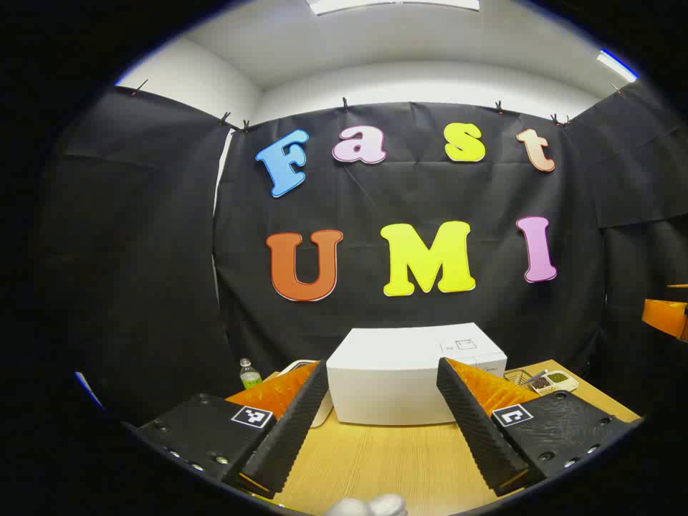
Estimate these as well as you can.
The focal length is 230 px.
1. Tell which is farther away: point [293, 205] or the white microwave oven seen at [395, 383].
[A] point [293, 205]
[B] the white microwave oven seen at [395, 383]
A
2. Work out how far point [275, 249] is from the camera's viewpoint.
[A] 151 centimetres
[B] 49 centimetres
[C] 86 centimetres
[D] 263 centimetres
C
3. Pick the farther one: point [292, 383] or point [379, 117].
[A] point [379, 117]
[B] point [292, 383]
A
